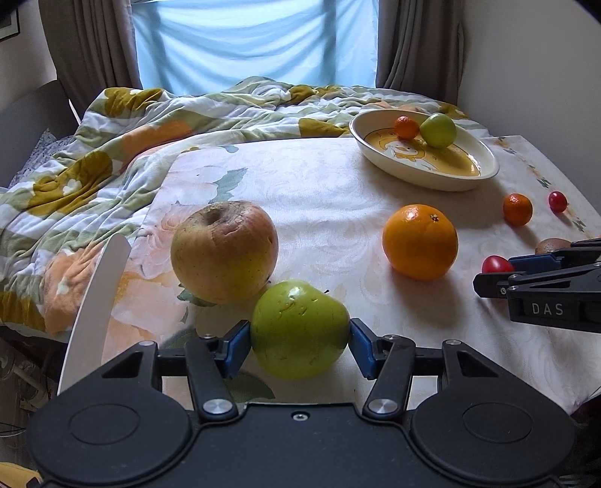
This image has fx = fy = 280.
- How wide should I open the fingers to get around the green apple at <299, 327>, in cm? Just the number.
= 4.7
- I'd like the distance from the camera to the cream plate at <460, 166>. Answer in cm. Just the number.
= 30.1
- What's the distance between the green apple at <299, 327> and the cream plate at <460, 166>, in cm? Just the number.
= 31.0
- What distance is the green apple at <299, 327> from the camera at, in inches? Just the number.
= 4.8
